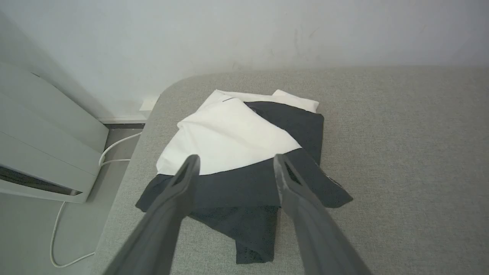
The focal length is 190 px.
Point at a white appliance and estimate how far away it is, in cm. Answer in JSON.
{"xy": [38, 152], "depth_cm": 52.6}
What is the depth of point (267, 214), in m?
0.191
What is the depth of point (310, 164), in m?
0.174
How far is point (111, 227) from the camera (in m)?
0.266
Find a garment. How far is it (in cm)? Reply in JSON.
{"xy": [237, 152], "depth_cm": 20.9}
